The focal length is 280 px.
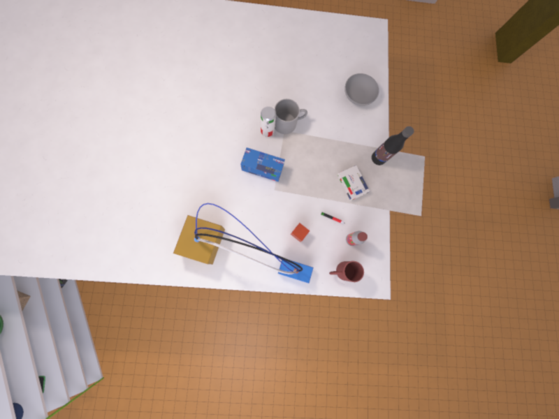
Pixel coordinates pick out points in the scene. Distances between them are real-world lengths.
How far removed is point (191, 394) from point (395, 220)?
158.7cm

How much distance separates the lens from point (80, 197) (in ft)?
3.283

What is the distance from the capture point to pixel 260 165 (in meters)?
0.995

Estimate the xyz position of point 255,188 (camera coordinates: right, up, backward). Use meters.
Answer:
(-0.089, 0.079, -1.051)

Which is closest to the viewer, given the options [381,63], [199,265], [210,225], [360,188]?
[210,225]

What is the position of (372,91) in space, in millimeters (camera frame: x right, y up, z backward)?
(373, 478, -1146)

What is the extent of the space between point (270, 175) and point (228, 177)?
6.22 inches

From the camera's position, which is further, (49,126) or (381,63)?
(381,63)

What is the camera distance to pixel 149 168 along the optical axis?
1038 mm

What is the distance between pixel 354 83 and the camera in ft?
3.780

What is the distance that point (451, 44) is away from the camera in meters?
2.136

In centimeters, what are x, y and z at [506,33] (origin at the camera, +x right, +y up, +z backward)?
(165.3, 127.7, -206.6)

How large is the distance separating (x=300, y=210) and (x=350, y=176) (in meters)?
0.229

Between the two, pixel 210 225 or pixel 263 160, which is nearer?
pixel 210 225

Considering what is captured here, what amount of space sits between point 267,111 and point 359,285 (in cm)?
68.7

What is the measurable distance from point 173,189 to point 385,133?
2.768 feet

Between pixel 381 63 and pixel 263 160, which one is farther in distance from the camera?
pixel 381 63

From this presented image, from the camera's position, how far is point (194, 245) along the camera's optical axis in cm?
89.6

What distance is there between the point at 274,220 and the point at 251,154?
24.9 centimetres

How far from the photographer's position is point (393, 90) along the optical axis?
2.025m

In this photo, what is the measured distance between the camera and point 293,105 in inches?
41.11

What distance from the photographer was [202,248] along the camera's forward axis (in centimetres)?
89.5

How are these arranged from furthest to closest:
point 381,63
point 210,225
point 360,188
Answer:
point 381,63, point 360,188, point 210,225
